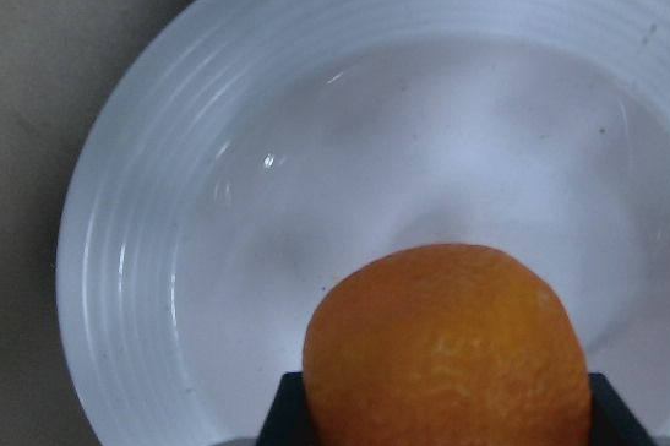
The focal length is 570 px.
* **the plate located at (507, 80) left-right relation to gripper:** Right
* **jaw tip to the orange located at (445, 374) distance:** 4 cm
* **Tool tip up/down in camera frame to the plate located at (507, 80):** Up
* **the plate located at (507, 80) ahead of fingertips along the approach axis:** 1 cm
